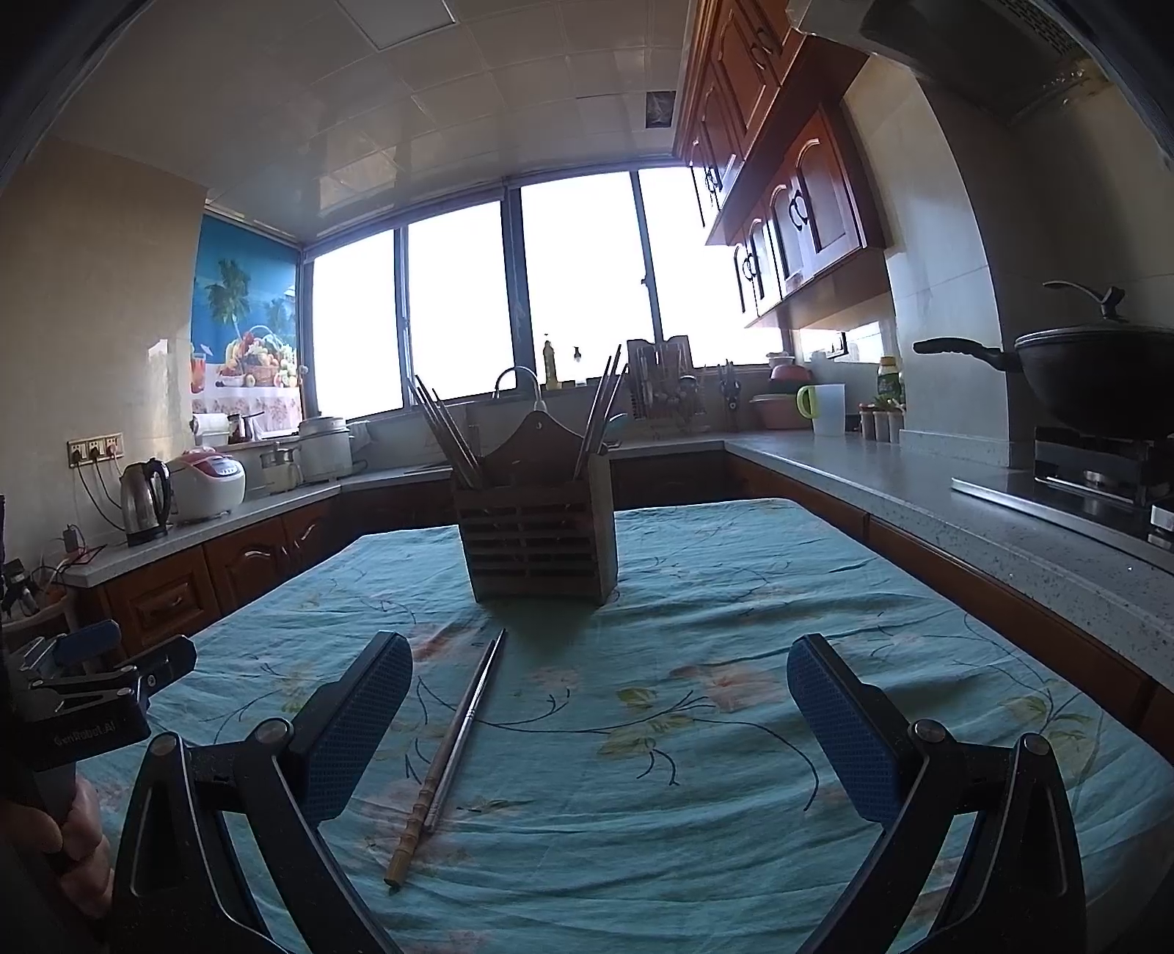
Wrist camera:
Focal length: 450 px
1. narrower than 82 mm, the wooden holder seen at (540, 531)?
no
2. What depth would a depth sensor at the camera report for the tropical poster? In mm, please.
The tropical poster sits 1587 mm from the camera.
